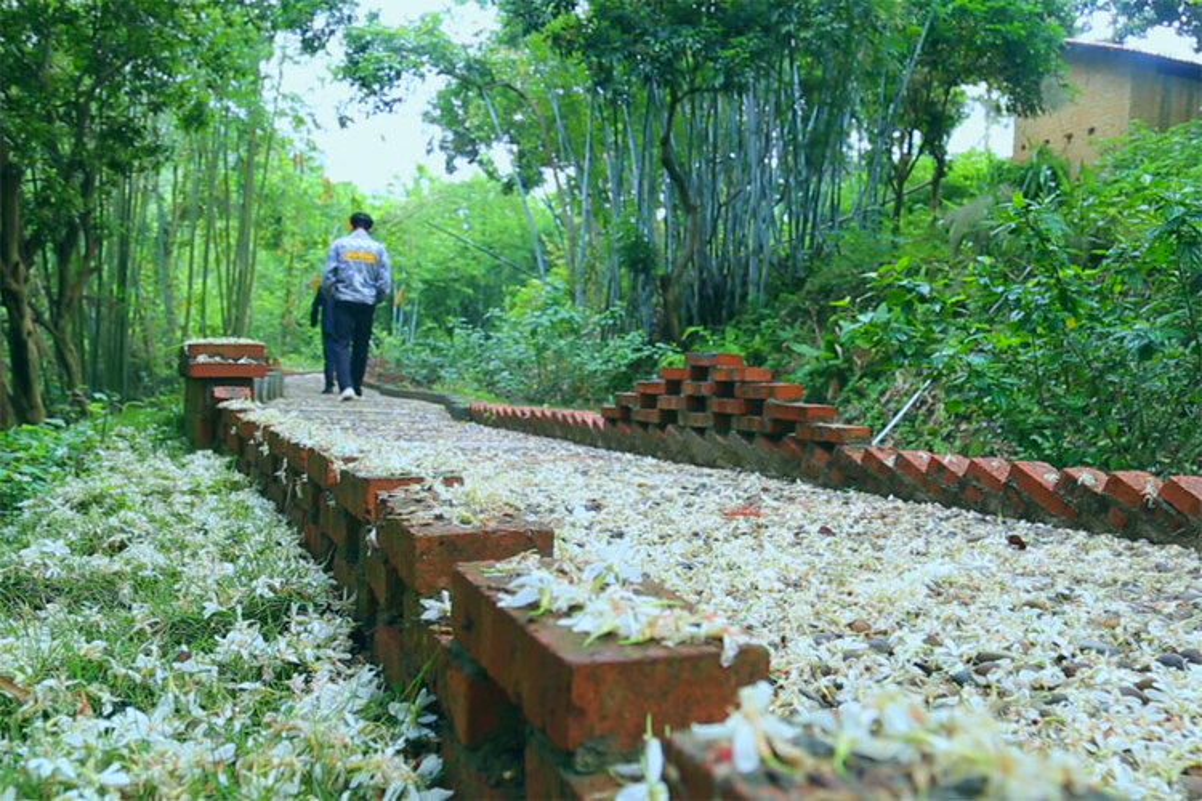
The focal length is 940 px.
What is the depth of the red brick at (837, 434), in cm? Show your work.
Edges: (793, 433), (870, 436)
Real size ≈ 27.5 cm
Size in the image = √((870 - 793)² + (436 - 433)²) = 77 px
Distance = focal length · real size / size in the image = 940 · 27.5 / 77 = 335.7 cm
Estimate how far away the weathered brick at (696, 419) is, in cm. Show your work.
Edges: (677, 418), (713, 421)
Real size ≈ 16.0 cm
Size in the image = √((713 - 677)² + (421 - 418)²) = 36 px
Distance = focal length · real size / size in the image = 940 · 16.0 / 36 = 417.8 cm
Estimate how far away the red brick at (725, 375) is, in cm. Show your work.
Edges: (709, 374), (745, 375)
Real size ≈ 15.2 cm
Size in the image = √((745 - 709)² + (375 - 374)²) = 36 px
Distance = focal length · real size / size in the image = 940 · 15.2 / 36 = 396.9 cm
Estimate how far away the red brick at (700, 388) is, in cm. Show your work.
Edges: (681, 388), (716, 388)
Real size ≈ 15.3 cm
Size in the image = 716 - 681 = 35 px
Distance = focal length · real size / size in the image = 940 · 15.3 / 35 = 410.9 cm
